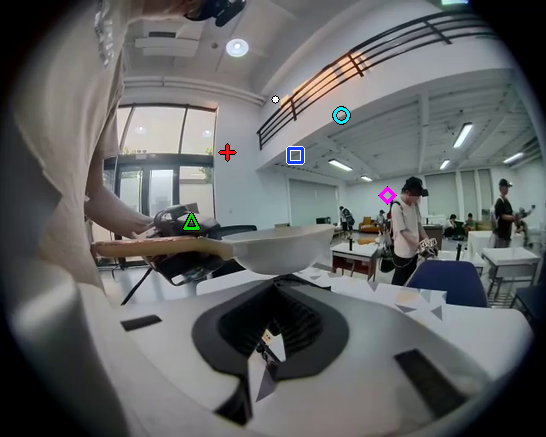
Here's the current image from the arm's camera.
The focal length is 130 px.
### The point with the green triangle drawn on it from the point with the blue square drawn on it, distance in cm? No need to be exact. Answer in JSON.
{"value_cm": 376}

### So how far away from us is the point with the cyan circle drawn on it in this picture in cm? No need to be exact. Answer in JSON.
{"value_cm": 147}

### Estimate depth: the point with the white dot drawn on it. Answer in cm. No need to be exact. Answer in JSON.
{"value_cm": 305}

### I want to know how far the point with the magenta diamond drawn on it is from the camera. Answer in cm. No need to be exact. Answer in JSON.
{"value_cm": 455}

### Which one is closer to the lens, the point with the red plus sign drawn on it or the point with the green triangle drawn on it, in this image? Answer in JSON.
{"value": "point with the green triangle drawn on it"}

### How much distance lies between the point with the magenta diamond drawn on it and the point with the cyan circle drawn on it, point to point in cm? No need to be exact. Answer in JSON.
{"value_cm": 509}

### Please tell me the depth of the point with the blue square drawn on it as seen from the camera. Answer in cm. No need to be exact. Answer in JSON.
{"value_cm": 342}

